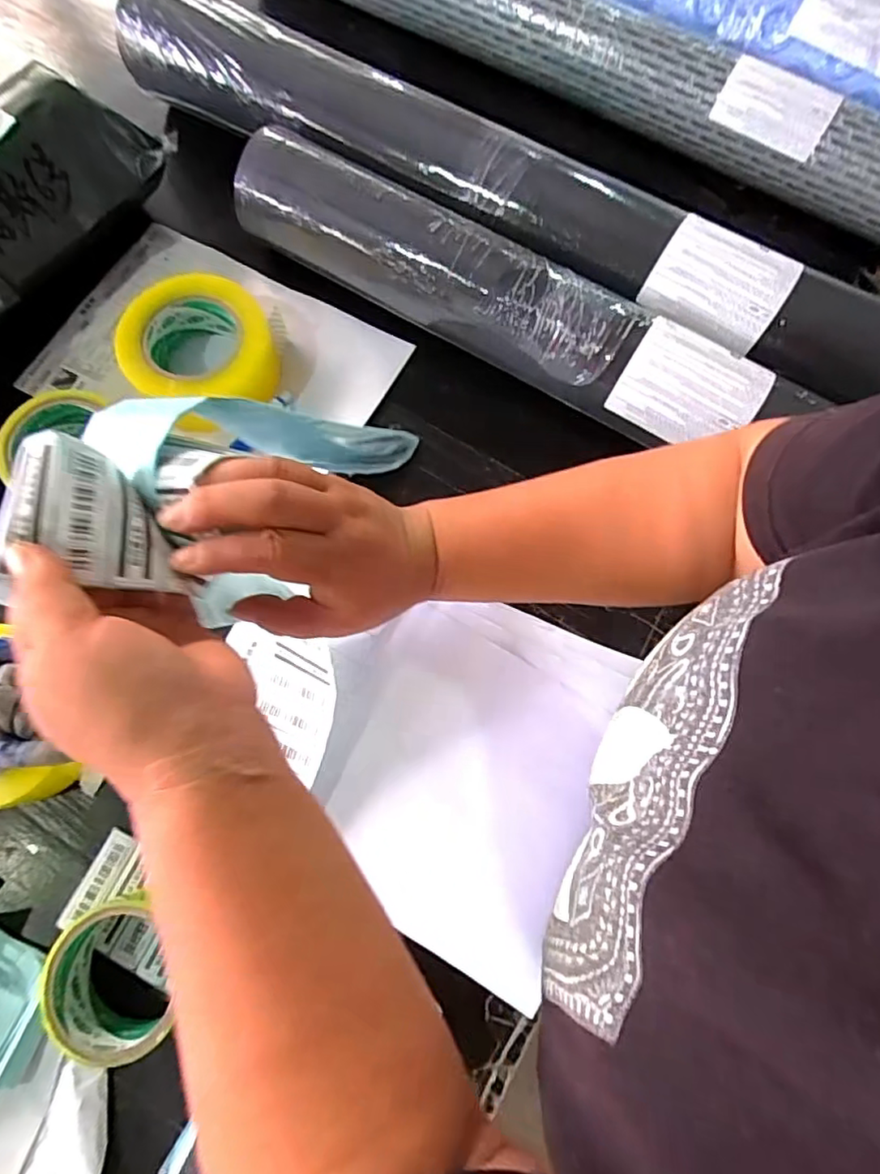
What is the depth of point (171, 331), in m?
0.475
